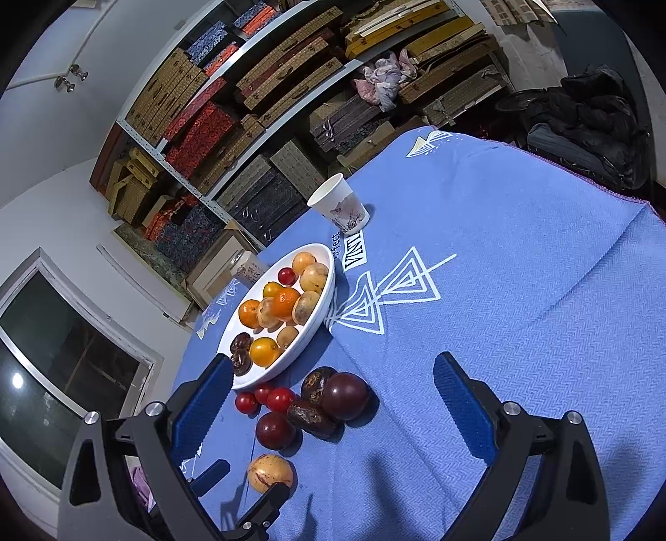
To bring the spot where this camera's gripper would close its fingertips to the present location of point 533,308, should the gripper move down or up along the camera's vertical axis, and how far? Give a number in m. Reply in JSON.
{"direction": "up", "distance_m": 0.019}

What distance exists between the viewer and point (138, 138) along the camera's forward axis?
3.328ft

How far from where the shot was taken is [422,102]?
101.7 cm

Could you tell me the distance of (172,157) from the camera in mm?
1069

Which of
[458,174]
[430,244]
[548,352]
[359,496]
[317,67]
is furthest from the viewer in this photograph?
[317,67]

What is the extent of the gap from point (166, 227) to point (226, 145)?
766mm

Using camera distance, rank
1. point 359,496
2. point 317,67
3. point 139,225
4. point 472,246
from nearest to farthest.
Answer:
point 359,496 → point 472,246 → point 317,67 → point 139,225

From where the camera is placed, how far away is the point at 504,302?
0.160 metres

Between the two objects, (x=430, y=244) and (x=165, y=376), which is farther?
(x=165, y=376)

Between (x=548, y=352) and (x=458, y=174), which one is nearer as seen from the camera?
(x=548, y=352)

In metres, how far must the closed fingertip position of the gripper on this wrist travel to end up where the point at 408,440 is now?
0.092

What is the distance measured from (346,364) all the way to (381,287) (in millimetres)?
90

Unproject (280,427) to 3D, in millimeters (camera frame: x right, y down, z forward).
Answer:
(-49, 129, 201)

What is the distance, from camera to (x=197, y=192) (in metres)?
1.298

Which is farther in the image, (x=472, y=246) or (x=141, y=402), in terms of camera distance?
(x=141, y=402)

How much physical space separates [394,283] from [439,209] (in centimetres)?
11.4

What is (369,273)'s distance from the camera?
0.304 meters

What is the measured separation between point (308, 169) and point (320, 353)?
1263 mm

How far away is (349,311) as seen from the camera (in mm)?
290

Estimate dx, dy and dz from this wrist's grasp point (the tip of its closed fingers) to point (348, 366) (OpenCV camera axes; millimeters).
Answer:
(12, 43, 110)

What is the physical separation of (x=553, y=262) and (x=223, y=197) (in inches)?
61.47

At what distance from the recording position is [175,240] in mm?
1537

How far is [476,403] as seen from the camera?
2.73 inches

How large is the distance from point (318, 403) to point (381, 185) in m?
0.390

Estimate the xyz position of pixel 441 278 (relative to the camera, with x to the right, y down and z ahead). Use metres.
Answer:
(0.098, -0.006, 0.222)

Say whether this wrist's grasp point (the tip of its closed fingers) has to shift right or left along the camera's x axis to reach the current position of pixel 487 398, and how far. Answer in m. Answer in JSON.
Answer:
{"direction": "right", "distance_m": 0.051}

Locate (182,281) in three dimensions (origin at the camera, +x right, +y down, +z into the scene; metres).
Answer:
(-1.118, -0.023, 1.648)
